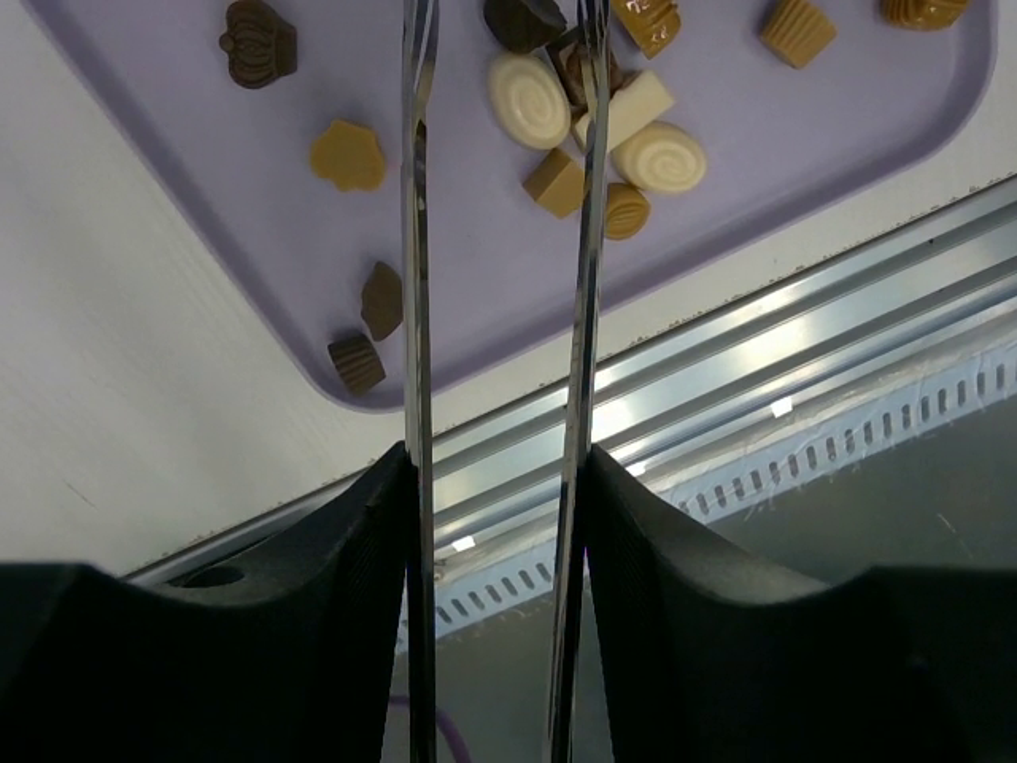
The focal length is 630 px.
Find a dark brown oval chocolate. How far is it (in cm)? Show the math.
Location: (525, 24)
Edges: (488, 27), (564, 27)
Size in the image = 564 - 488 = 76 px
True size ≈ 2.7 cm
Distance from the camera = focal length × true size / size in the image = 630 × 2.7 / 76 = 22.4 cm
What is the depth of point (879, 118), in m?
0.258
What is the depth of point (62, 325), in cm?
25.5
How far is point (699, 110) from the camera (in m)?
0.247
